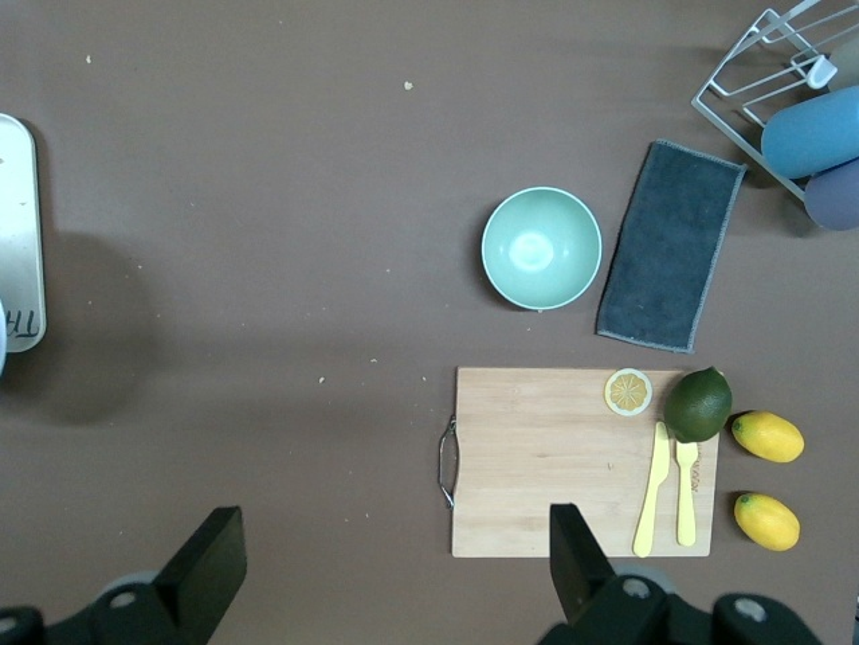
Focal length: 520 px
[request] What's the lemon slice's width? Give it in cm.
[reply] 6
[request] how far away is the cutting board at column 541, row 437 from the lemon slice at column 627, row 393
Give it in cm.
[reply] 12
